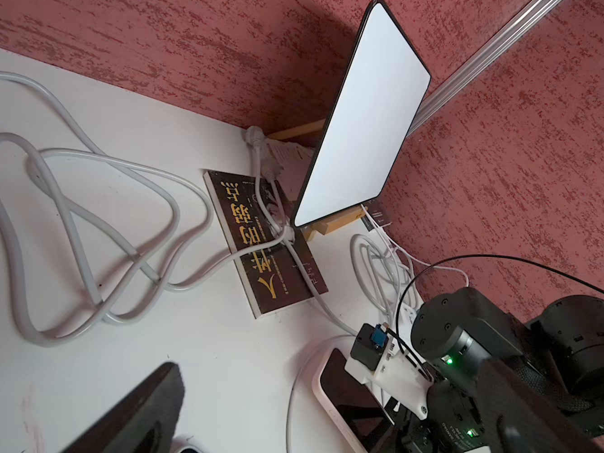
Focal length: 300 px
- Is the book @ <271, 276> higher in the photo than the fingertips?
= yes
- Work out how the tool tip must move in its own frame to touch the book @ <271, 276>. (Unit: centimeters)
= 8 to the left / 18 down / 26 forward
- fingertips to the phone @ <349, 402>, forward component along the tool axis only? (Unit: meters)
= 0.16
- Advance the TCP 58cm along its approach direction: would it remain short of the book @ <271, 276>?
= no
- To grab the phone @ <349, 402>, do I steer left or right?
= right
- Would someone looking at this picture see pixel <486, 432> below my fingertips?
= yes
